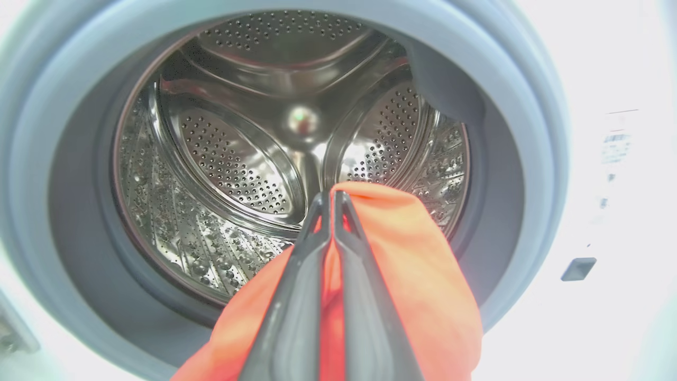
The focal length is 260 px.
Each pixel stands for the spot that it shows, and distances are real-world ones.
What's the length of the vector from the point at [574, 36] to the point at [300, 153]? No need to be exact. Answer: about 455 mm
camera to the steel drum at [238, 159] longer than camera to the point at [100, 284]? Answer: yes
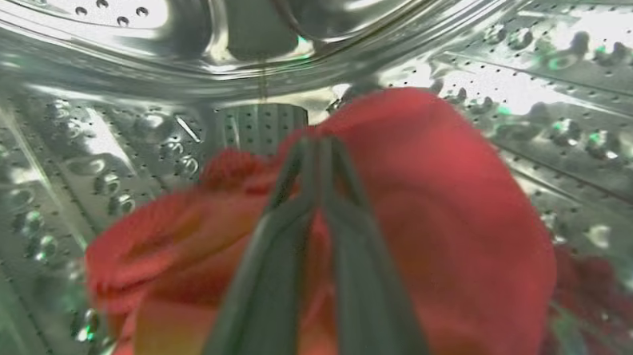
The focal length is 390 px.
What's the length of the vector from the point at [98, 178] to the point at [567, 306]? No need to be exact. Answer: about 245 mm
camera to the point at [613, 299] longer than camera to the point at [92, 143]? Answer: no
